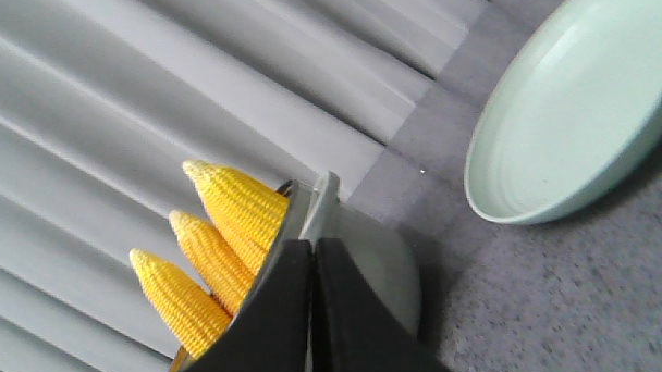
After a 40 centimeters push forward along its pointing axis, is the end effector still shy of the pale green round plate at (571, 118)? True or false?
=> False.
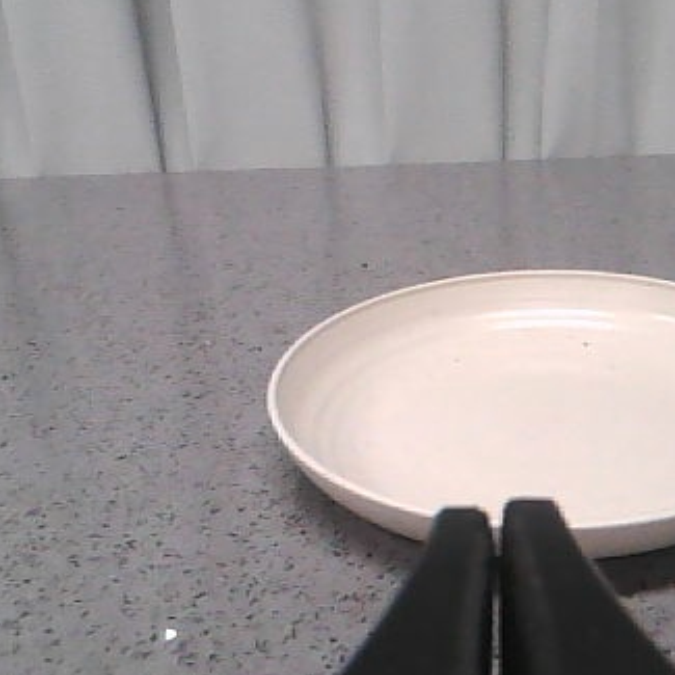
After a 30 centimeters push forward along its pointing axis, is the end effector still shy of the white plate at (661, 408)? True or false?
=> False.
